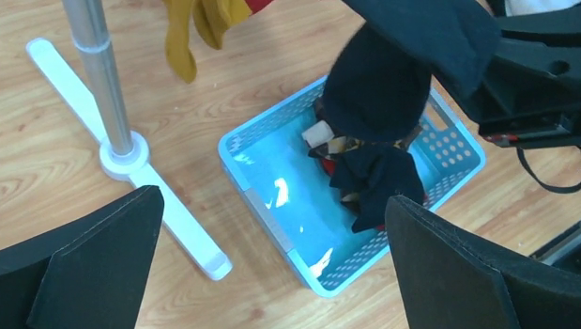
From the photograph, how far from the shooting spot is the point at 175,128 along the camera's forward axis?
1.722 feet

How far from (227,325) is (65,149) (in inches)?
11.30

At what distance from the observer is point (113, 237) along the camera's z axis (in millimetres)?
105

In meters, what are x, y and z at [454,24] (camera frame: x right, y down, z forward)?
(0.079, -0.067, 0.195)

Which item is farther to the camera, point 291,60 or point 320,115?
point 291,60

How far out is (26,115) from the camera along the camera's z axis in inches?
18.81

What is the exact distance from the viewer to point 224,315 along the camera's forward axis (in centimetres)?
47.6

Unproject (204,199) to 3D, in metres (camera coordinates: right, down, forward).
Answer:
(-0.109, 0.044, 0.508)

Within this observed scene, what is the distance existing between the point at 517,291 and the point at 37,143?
531 mm

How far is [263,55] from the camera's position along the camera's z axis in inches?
23.38

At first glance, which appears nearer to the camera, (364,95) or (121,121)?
(364,95)

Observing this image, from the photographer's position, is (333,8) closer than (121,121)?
No

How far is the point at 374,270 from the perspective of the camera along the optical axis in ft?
1.78

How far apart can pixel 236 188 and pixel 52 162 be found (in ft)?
0.74

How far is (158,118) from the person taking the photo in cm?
52.2

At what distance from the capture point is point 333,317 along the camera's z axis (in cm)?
51.0

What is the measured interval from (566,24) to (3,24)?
60.6 centimetres

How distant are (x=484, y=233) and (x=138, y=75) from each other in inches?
21.21

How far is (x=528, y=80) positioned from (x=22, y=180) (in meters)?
0.50

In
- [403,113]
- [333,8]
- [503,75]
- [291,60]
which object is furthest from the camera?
[333,8]

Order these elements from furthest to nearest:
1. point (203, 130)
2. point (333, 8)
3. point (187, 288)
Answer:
1. point (333, 8)
2. point (203, 130)
3. point (187, 288)

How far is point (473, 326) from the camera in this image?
8.5 centimetres

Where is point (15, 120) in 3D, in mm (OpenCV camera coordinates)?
(-336, -53, 473)
